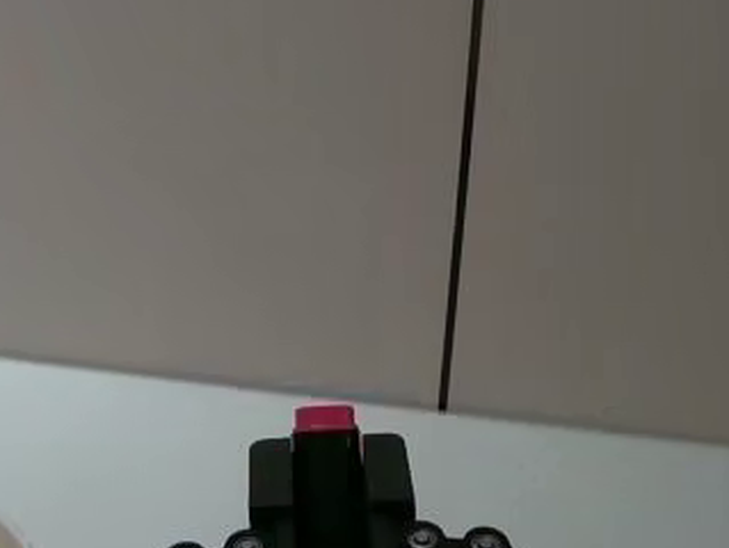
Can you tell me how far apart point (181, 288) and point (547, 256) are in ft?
0.589

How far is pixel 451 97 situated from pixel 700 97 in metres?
0.096

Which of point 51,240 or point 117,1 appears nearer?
point 117,1

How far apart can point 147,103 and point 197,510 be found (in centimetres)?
18.6

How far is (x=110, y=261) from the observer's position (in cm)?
45.0

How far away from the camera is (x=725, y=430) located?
0.449 m

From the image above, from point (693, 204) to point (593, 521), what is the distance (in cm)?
15.0

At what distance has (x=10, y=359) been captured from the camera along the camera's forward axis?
497 millimetres

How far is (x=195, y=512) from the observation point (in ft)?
1.364

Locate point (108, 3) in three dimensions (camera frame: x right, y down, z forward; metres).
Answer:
(-0.108, -0.114, 0.366)

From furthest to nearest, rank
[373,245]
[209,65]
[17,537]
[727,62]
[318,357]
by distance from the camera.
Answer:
[318,357]
[373,245]
[209,65]
[727,62]
[17,537]

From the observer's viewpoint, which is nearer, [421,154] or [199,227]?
[421,154]

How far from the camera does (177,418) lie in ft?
1.526

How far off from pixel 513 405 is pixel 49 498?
228 mm

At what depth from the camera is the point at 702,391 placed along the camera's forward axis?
1.434ft

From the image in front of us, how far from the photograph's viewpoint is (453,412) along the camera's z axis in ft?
1.550

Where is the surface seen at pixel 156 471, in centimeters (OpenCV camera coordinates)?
(-10.0, 9.5, 43.6)

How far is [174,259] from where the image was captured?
1.451ft

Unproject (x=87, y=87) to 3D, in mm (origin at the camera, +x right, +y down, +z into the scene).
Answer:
(-124, -84, 392)

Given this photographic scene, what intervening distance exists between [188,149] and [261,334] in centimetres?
10.8

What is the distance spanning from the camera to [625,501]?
431 mm

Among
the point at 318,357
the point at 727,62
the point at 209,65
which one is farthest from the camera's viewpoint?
the point at 318,357

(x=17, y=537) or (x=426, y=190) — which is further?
(x=426, y=190)
